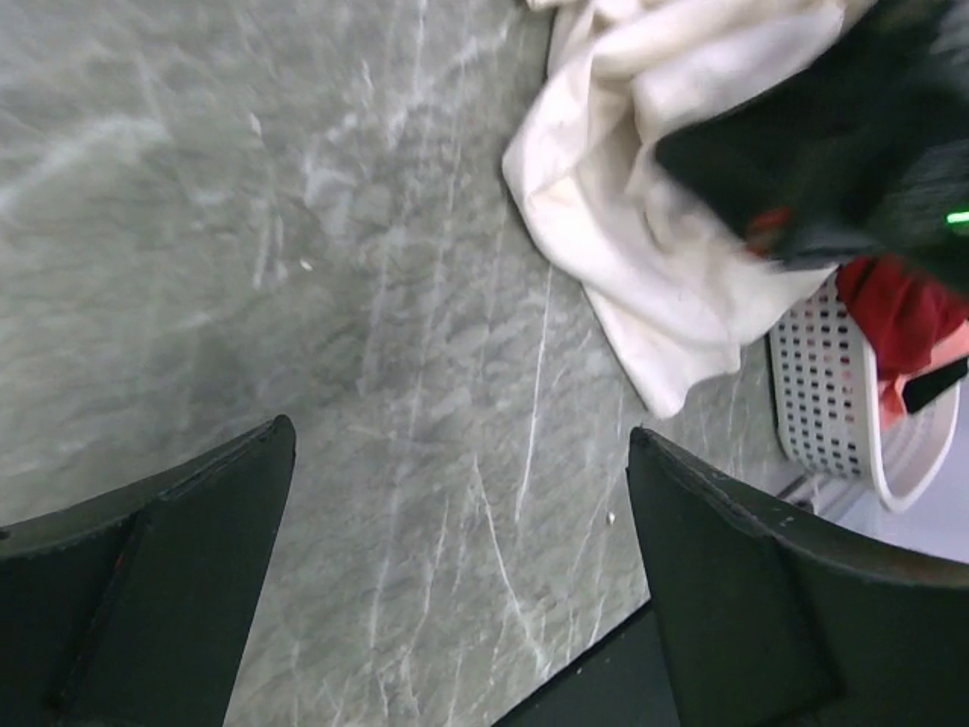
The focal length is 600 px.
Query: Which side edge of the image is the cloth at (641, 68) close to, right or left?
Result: Right.
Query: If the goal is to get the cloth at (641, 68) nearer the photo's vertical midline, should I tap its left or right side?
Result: Right.
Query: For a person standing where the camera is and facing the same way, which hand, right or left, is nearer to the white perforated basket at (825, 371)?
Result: Right.
